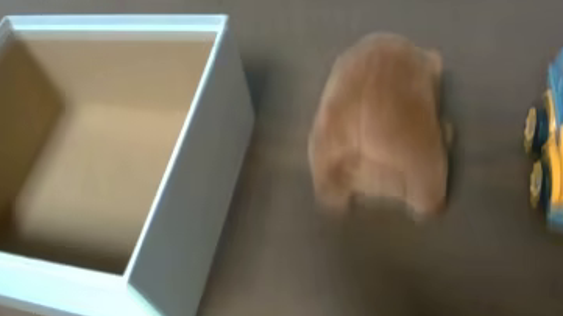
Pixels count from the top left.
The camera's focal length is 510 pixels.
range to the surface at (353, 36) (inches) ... 17
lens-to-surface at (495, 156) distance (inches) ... 14
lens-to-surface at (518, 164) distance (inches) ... 14
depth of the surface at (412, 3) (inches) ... 18
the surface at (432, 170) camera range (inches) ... 12
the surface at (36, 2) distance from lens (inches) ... 21
